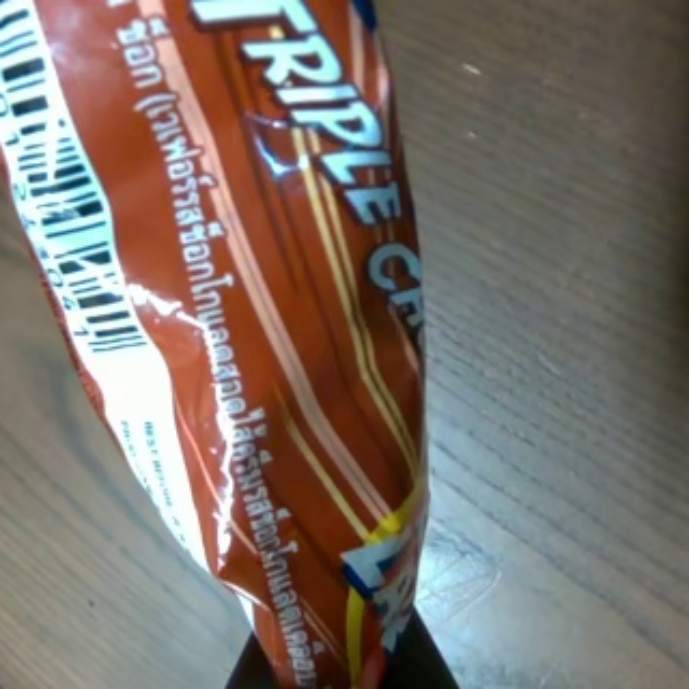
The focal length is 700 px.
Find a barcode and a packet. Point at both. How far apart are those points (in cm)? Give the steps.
Barcode: pixel (57, 186), depth ≈ 5.0 cm
Packet: pixel (194, 130), depth ≈ 4.8 cm
Gap in the image plane ≈ 1.1 cm
Depth gap = 5.0 − 4.8 = 0.2 cm
Total distance = √(gap in the image plane² + depth gap²) = √(1.1² + 0.2²) = 1.1 cm
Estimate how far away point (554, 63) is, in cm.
19.1
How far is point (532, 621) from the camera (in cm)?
22.1
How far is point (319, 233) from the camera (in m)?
0.051
